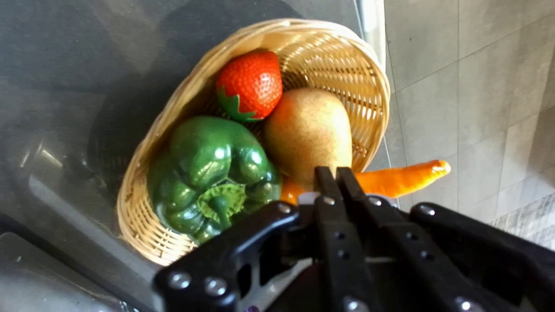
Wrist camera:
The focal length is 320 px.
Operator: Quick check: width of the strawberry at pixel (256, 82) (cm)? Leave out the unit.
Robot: 4.2
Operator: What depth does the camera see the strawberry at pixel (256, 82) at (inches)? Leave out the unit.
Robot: 7.5
